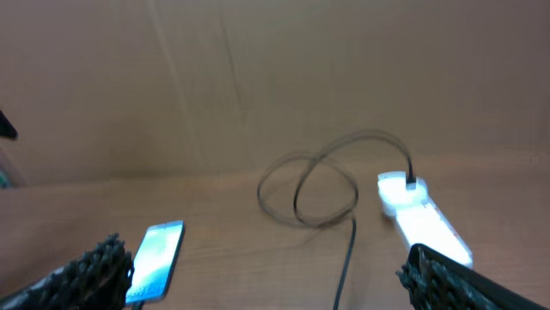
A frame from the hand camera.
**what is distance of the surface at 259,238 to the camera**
0.475 m.

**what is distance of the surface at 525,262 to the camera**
0.350 m.

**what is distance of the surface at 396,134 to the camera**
0.606 m.

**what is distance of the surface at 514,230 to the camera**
0.395 m.

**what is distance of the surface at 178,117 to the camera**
0.667 m.

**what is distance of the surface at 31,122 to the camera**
0.750 m.

